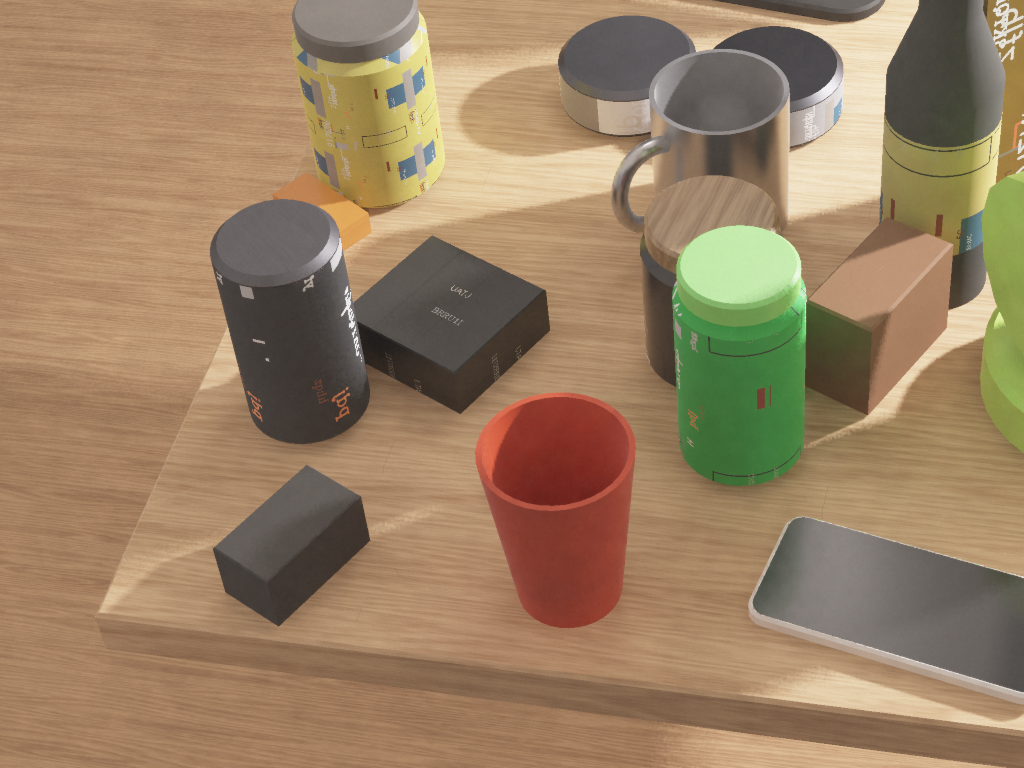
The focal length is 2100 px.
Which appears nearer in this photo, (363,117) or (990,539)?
(990,539)

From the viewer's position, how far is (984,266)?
1146 millimetres

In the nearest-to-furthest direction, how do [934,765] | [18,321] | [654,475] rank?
[654,475] → [934,765] → [18,321]

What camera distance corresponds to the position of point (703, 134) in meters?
1.13

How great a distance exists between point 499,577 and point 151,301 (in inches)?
61.53

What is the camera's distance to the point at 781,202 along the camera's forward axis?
1.19 meters

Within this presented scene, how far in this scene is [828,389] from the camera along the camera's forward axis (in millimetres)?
1105

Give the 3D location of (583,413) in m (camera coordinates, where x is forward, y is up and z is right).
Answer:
(0.992, -0.014, 0.034)

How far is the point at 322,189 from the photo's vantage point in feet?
4.09

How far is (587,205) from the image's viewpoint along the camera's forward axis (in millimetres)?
1238

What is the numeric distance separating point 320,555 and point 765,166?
0.33 m

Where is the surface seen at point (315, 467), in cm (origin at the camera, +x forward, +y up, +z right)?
(110.8, -4.4, -10.4)

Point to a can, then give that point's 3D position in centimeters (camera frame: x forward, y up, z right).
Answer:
(617, 72), at (126.8, 18.8, 6.4)

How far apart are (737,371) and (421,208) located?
1.011 ft

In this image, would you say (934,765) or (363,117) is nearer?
(363,117)

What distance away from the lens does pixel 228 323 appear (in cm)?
107.8

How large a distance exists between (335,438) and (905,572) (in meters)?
0.31

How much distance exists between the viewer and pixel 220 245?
41.49 inches
